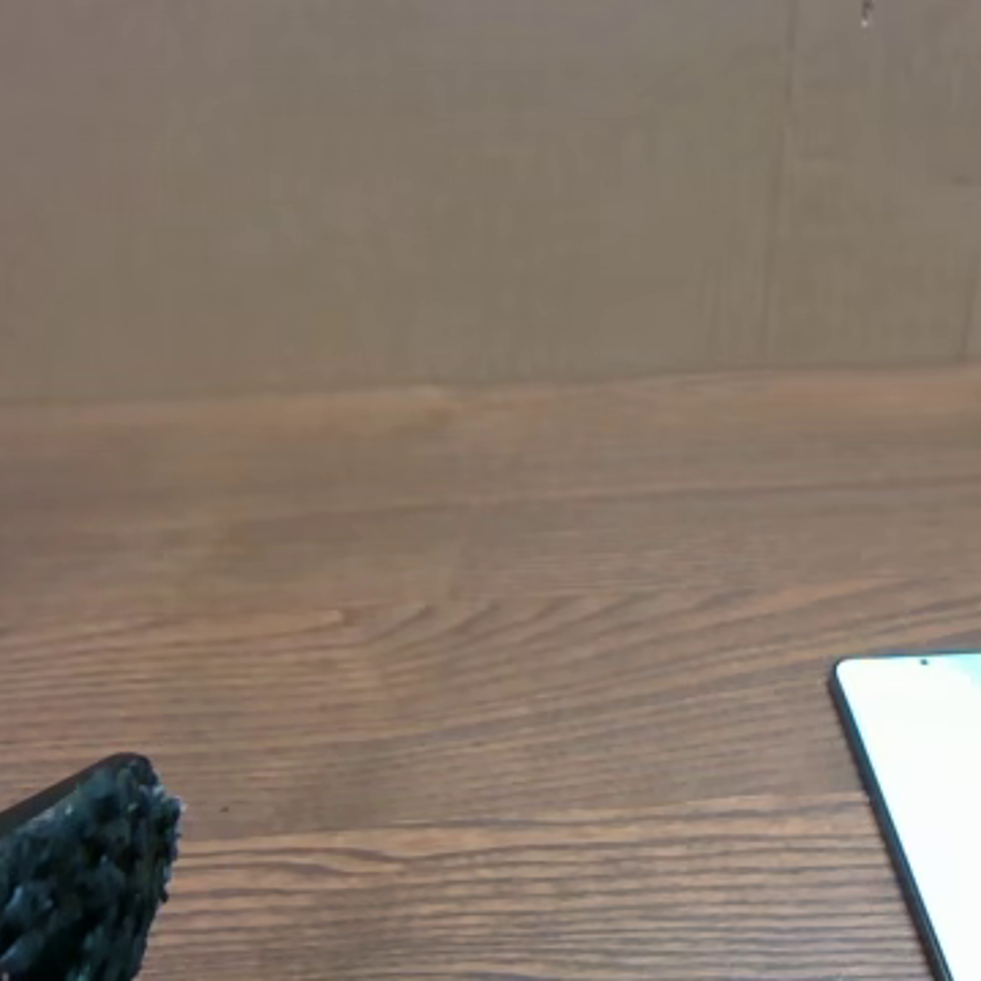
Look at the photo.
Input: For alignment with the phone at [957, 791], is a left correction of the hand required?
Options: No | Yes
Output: No
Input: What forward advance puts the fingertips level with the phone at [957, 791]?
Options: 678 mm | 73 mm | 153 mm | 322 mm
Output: 153 mm
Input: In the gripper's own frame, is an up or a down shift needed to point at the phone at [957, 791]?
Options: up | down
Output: down
